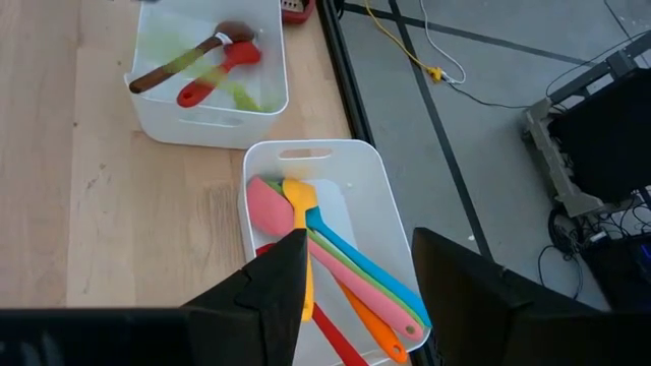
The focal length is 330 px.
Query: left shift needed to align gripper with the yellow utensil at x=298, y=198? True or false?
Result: True.
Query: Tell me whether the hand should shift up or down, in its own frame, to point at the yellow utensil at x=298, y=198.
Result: down
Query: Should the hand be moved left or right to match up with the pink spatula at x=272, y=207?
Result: left
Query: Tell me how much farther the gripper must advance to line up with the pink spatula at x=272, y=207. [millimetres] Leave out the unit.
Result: 192
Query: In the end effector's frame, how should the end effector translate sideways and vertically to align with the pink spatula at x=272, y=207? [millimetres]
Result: 63 left / 74 down
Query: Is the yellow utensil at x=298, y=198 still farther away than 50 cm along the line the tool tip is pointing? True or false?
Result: False.
